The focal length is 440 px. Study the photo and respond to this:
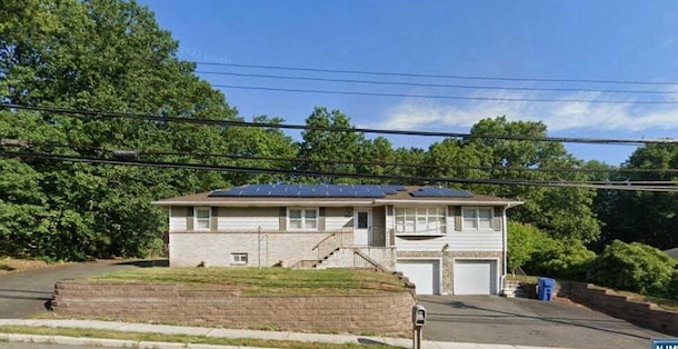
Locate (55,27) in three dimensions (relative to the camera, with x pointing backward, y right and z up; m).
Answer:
(-15.54, -10.15, 5.26)

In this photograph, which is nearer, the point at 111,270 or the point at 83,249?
the point at 111,270

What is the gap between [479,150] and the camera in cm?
4575

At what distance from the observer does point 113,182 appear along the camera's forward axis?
2687 cm

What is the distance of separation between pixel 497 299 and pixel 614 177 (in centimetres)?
5399

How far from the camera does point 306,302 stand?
38.7ft

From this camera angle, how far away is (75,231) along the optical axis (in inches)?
1039

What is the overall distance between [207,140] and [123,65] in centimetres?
817

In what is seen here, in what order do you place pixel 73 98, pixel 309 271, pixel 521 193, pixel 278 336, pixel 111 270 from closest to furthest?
pixel 278 336
pixel 309 271
pixel 111 270
pixel 73 98
pixel 521 193

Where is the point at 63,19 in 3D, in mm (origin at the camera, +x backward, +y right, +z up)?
(-25226, -15969, 8995)

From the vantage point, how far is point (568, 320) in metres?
15.8

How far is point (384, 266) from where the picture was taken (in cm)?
2035

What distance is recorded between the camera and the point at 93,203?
26.5m

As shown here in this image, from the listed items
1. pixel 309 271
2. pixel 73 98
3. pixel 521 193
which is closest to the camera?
pixel 309 271

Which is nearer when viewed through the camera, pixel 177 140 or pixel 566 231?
pixel 177 140

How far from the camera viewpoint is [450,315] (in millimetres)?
15941

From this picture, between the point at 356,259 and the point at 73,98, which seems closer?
the point at 356,259

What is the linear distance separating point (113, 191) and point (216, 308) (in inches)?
714

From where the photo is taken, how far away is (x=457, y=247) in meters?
22.3

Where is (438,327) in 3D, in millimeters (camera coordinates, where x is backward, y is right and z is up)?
(-13587, 3077, -4735)

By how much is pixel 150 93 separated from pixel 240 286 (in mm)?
21263

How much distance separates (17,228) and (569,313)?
26.8 meters

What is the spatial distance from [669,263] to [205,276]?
20576mm
